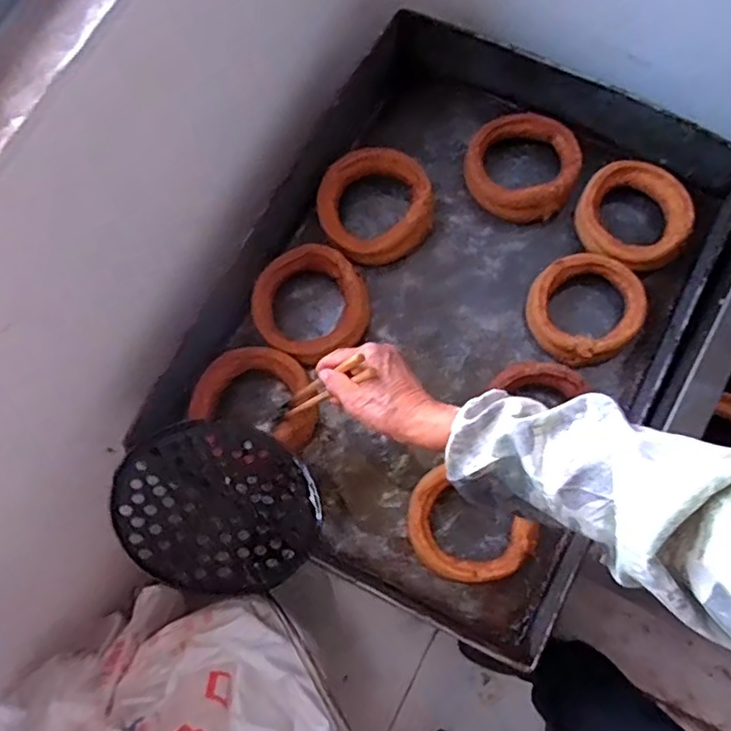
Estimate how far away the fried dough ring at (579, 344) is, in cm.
86.6
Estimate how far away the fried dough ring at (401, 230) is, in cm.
91.4
